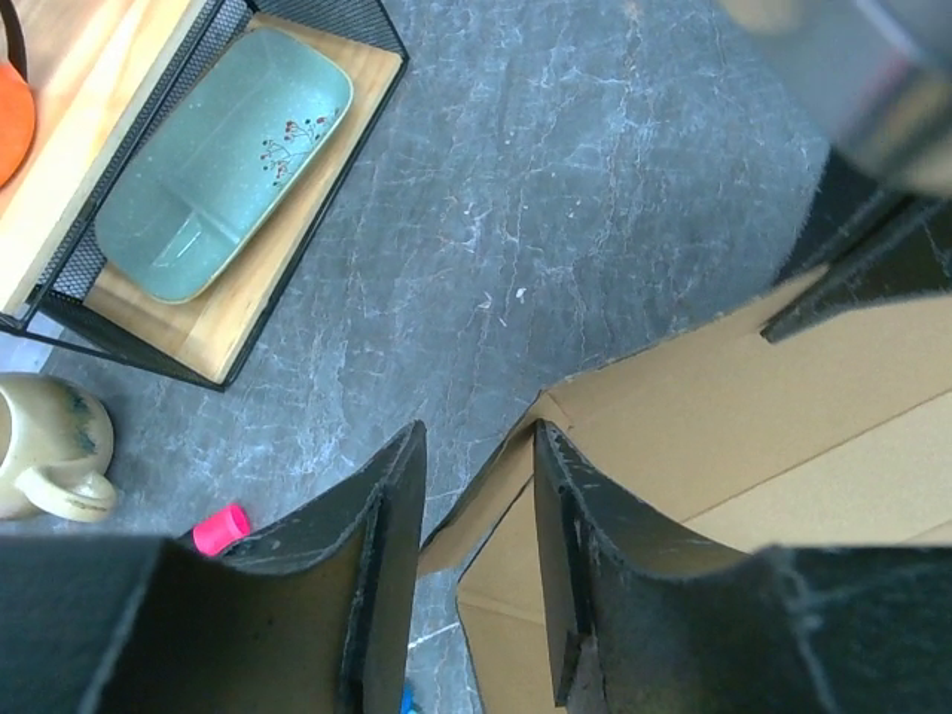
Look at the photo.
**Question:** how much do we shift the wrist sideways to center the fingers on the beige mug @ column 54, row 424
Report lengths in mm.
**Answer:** Roughly 281 mm to the left for the beige mug @ column 54, row 424.

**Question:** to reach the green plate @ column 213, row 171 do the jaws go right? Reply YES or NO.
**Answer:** NO.

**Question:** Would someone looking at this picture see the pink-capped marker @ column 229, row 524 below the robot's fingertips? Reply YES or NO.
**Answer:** YES.

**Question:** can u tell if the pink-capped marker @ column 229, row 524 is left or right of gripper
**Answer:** Looks like left.

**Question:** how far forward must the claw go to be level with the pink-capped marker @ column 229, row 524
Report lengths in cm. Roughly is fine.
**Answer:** 8 cm in the pointing direction.

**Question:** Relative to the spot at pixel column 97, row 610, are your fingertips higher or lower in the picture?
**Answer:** In the picture, the fingertips appear higher than the spot at pixel column 97, row 610.

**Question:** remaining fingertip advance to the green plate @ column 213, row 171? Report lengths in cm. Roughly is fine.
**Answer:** 31 cm from the fingertips.

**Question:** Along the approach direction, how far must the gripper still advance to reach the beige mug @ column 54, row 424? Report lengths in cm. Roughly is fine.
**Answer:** 13 cm more.

